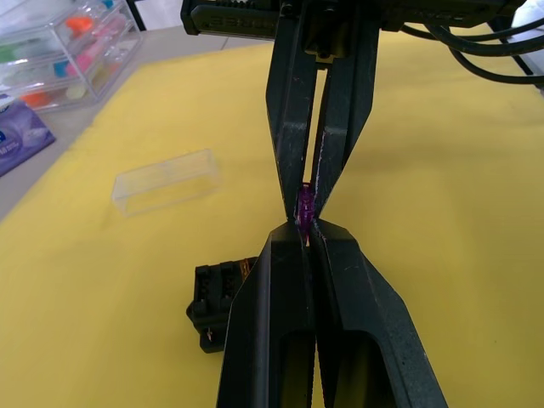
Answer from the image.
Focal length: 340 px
As seen in the photo, which lies farther from the camera: point x=110, y=59 or point x=212, y=26?
Answer: point x=110, y=59
As seen in the photo, which lies farther from the camera: point x=209, y=317 or point x=347, y=63?
Answer: point x=209, y=317
As seen in the photo, which lies farther from the camera: point x=270, y=256 or point x=240, y=262?
Answer: point x=240, y=262
What depth does the camera see point x=293, y=49 at? Measure in cm. Leave out the unit.
Answer: 10.7
Not the pixel distance, the real one: how far is point x=110, y=59 from point x=212, y=26? Measure in cm. Leave out the unit.
Answer: 55.9
